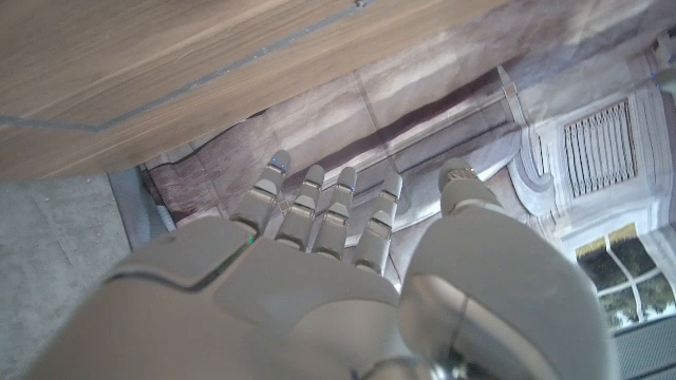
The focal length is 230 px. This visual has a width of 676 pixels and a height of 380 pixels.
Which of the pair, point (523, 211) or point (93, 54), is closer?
point (93, 54)

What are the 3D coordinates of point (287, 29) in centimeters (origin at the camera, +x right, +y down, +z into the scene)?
(-6.9, -20.1, 30.0)

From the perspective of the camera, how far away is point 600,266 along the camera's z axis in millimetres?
613

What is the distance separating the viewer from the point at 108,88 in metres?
0.271

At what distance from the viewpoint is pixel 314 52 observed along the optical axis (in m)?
0.395

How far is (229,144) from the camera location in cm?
62.1

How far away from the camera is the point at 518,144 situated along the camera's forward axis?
1.841 ft

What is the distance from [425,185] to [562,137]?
33.6 cm

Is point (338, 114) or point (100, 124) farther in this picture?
point (338, 114)

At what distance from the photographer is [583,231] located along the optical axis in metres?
0.616

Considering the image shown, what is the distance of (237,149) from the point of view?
0.621 m

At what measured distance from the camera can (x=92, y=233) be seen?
50.8cm

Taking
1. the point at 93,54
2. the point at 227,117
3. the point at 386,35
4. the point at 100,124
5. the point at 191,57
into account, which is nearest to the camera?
the point at 93,54

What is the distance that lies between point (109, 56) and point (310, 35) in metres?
0.228

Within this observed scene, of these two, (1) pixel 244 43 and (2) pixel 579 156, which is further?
(2) pixel 579 156

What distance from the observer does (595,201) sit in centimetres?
60.2

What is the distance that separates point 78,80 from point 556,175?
2.899 feet

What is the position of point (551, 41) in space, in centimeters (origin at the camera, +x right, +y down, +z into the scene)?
(48.5, -33.5, 54.0)

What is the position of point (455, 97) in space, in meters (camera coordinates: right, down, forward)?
(0.275, -0.225, 0.566)

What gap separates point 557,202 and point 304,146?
67.0 cm

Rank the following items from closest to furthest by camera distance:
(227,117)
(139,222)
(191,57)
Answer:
(191,57) < (227,117) < (139,222)

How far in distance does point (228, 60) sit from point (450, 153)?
19.46 inches

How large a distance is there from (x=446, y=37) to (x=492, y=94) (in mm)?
167
